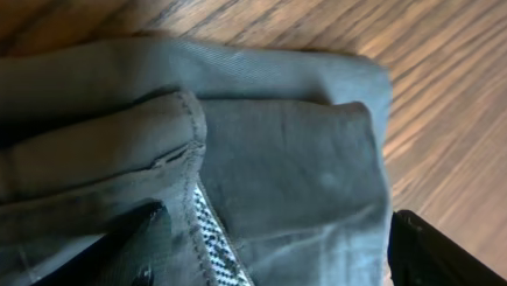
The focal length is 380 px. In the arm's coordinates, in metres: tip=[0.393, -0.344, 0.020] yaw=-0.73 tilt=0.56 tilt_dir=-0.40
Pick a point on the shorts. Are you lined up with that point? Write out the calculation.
Shorts: at (293, 159)
Where the gripper would land: (246, 189)
Error right in the image ~ 0.015 m
Error up in the image ~ 0.007 m
Image right, in the arm's axes = (cos(yaw), sin(yaw)) = (cos(-0.73), sin(-0.73)) = (0.745, -0.667)
Image up, in the arm's axes = (-sin(yaw), cos(yaw)) = (0.667, 0.745)
Move = error right * image right + error up * image up = 0.015 * (0.745, -0.667) + 0.007 * (0.667, 0.745) = (0.016, -0.005) m
New position = tip + move = (0.393, -0.344) + (0.016, -0.005) = (0.409, -0.349) m
Distance to move = sqrt(0.016**2 + (-0.005)**2) = 0.017 m
Lined up (within 0.02 m)? 0.017 < 0.02, so yes
